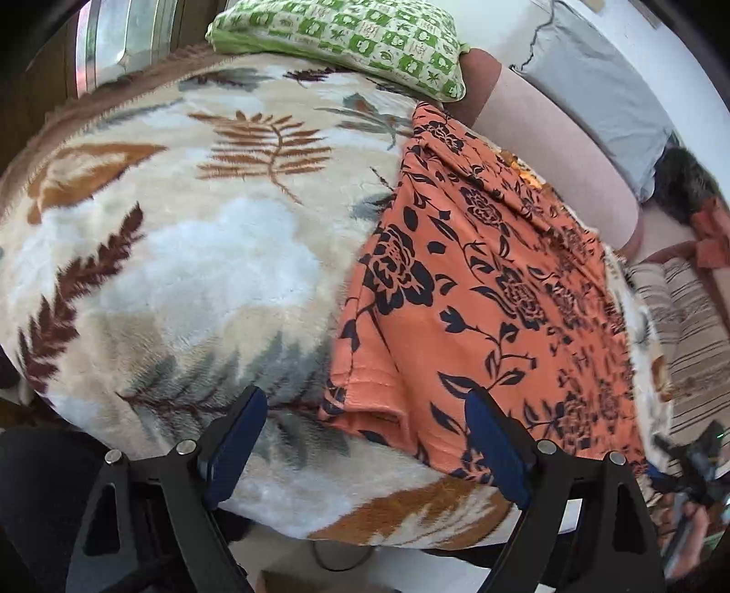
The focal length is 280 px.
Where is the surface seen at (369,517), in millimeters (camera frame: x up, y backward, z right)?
(-123, -134, 4)

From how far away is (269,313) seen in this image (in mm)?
145

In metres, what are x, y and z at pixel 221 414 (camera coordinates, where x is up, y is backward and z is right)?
(-0.050, -0.117, -0.070)

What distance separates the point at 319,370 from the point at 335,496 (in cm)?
7.2

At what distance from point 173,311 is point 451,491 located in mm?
199

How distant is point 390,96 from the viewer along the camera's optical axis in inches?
15.10

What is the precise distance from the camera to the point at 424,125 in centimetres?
31.2

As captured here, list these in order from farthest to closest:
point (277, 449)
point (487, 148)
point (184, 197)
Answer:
point (487, 148), point (184, 197), point (277, 449)

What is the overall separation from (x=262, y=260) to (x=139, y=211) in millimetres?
106

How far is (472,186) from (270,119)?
10.11 inches

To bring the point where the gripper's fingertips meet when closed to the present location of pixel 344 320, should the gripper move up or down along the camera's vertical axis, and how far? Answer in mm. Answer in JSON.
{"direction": "up", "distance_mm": 30}

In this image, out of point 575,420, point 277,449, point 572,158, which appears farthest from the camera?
point 572,158

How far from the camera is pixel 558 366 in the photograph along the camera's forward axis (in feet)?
0.708

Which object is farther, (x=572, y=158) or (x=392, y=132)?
(x=572, y=158)

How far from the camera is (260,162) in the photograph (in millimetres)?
198

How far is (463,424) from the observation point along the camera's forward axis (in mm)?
155

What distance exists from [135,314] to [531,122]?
0.814m

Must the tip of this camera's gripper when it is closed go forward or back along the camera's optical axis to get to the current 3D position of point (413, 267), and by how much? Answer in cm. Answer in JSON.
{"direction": "forward", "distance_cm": 6.2}

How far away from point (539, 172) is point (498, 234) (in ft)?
1.643

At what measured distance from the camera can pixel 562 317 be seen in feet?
0.853

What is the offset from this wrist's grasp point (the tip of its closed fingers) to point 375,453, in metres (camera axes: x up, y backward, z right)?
(-0.042, -0.007, 0.006)

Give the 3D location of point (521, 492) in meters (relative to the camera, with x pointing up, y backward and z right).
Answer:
(-0.049, -0.056, 0.043)

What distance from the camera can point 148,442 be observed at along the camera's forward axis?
98 mm

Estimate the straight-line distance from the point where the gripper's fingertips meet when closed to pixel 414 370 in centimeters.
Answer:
4.2

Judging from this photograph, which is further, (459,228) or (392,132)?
(392,132)

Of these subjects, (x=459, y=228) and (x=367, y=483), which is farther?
(x=459, y=228)

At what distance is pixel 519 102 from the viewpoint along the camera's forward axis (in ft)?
1.521
